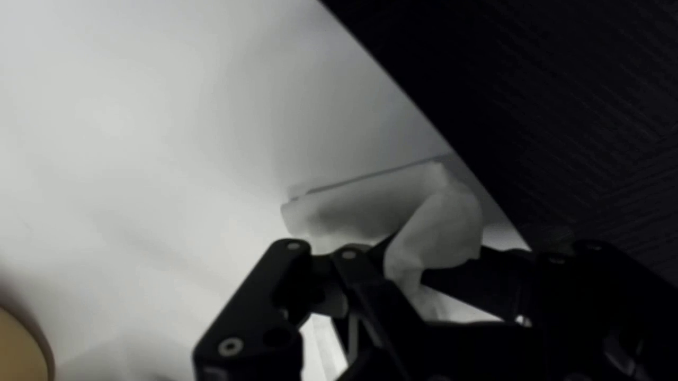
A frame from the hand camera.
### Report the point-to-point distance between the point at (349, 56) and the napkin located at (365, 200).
Approximately 5.4 centimetres.

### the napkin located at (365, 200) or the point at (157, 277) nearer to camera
That's the napkin located at (365, 200).

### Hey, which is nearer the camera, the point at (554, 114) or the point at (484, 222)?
The closer one is the point at (484, 222).

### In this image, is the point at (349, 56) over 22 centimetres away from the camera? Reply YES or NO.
NO

